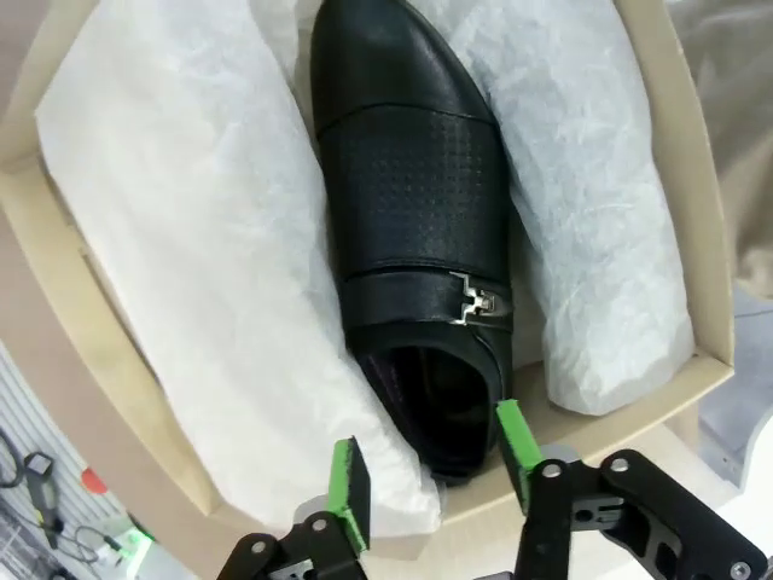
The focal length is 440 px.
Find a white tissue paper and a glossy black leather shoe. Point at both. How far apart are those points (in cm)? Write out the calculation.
White tissue paper: pixel (181, 160), depth ≈ 17.4 cm
Glossy black leather shoe: pixel (414, 162), depth ≈ 19.3 cm
Difference in the image plane ≈ 10.4 cm
Depth difference = 19.3 − 17.4 = 1.9 cm
Distance = √(difference in the image plane² + depth difference²) = √(10.4² + 1.9²) = 10.6 cm
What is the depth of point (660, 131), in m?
0.203
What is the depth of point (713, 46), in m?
0.272
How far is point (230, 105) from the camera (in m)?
0.157
